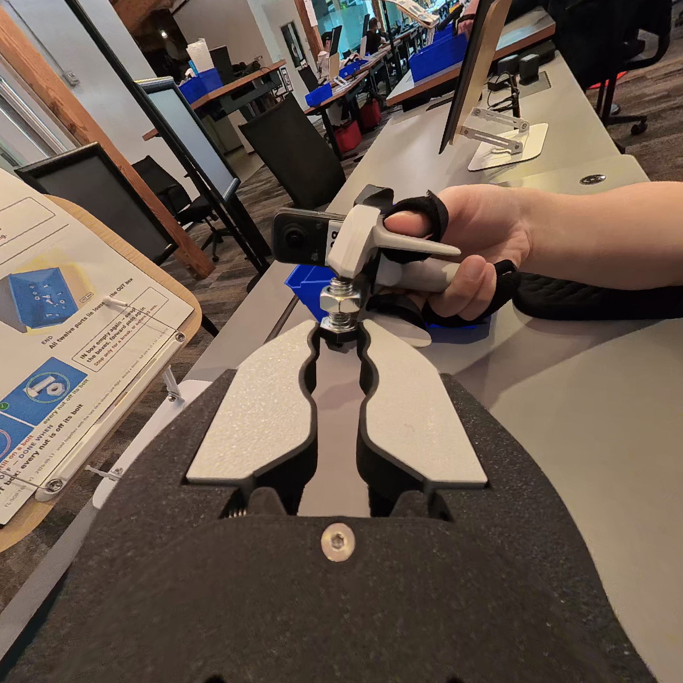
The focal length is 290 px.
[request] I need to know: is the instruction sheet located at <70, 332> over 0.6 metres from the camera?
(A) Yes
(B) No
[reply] (B) No
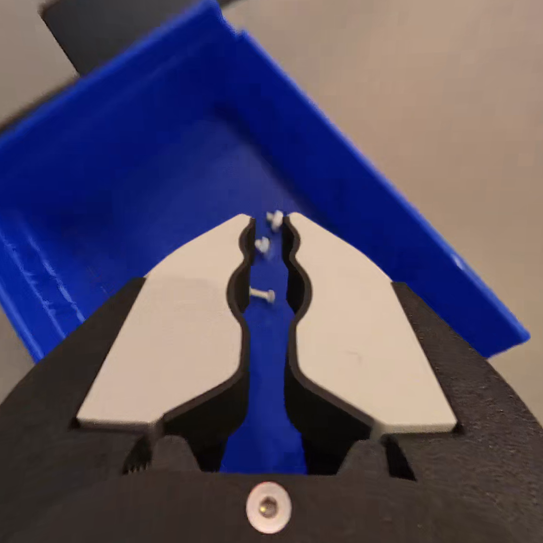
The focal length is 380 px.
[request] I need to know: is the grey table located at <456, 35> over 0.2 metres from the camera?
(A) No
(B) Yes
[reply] (B) Yes
